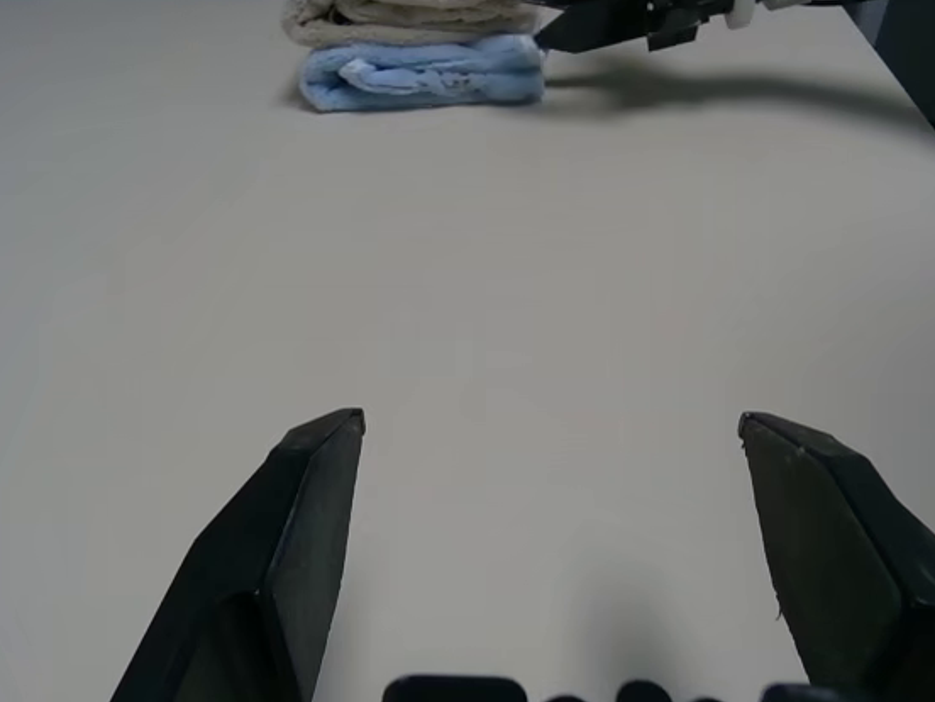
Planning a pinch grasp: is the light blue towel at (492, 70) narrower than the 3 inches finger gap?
yes
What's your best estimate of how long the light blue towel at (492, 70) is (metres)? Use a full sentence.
Lengthwise, the light blue towel at (492, 70) comes in at around 0.177 metres.
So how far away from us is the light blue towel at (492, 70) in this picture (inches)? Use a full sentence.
From where the picture was taken, the light blue towel at (492, 70) is about 18.7 inches away.
